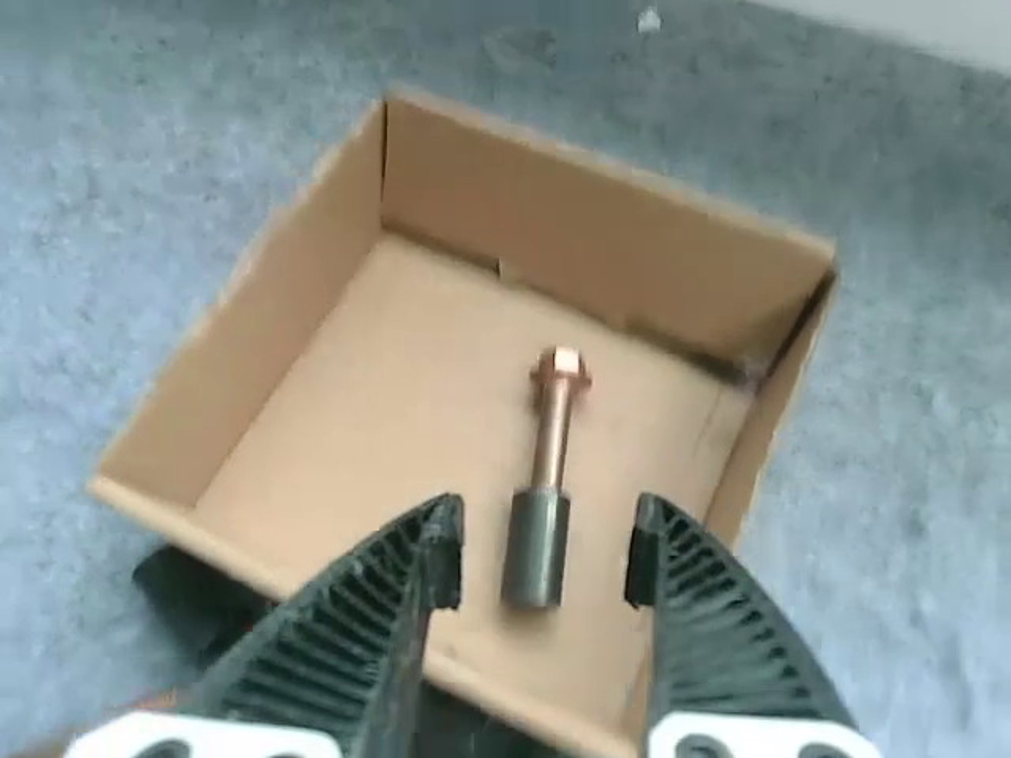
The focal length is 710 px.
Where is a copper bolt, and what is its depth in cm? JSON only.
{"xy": [559, 375], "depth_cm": 22.5}
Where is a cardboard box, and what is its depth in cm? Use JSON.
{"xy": [349, 386], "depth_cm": 24.2}
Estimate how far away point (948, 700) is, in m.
0.204
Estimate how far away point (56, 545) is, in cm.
22.5
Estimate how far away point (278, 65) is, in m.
0.307
